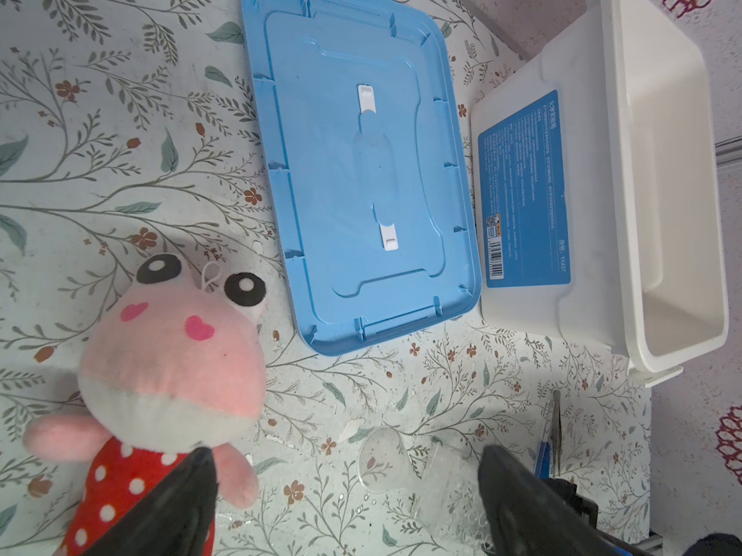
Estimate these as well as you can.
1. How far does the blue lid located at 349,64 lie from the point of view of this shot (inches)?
13.1
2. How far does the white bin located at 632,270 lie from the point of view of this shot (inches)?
10.1
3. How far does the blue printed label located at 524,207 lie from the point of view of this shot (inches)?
13.8
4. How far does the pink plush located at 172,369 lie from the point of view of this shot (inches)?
6.8
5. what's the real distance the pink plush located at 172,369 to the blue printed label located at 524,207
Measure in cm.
35.9
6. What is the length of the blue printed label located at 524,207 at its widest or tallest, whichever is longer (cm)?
18.0
